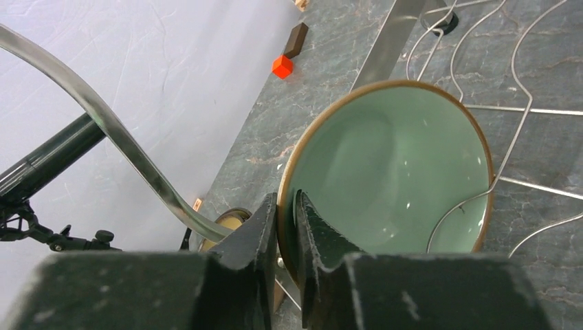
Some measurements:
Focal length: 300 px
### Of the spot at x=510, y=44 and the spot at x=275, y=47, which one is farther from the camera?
The spot at x=275, y=47

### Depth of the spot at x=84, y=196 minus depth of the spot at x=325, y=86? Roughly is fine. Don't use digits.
Thirteen centimetres

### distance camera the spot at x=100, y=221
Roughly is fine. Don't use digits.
Fifty-six centimetres

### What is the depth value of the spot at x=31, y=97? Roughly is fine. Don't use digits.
Forty-six centimetres

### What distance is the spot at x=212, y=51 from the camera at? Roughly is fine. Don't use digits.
Fifty-eight centimetres

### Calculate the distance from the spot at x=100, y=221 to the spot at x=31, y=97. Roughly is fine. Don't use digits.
Twenty-four centimetres

